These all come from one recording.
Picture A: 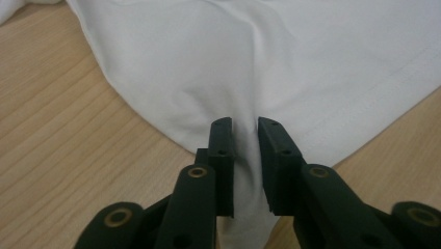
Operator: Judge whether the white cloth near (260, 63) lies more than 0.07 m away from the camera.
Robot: Yep.
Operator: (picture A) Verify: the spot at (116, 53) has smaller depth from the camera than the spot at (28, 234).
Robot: Nope.
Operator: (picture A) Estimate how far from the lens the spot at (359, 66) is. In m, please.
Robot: 0.116 m.
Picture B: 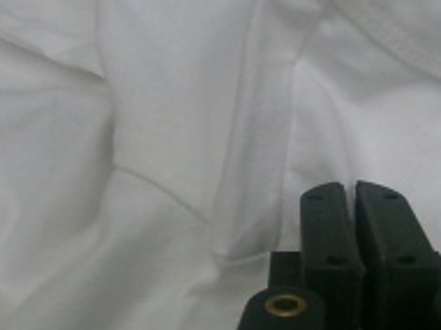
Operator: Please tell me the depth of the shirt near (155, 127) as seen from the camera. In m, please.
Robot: 0.136 m.
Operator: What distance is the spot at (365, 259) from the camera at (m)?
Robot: 0.084 m.
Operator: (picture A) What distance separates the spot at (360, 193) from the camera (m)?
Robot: 0.104 m.
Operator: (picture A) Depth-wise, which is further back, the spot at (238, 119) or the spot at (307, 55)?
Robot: The spot at (307, 55).
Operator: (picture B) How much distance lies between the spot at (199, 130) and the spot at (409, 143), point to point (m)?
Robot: 0.057 m.
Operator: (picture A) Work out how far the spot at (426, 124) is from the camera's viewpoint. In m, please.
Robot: 0.116 m.
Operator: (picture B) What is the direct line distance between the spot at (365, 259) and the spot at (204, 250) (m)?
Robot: 0.046 m.
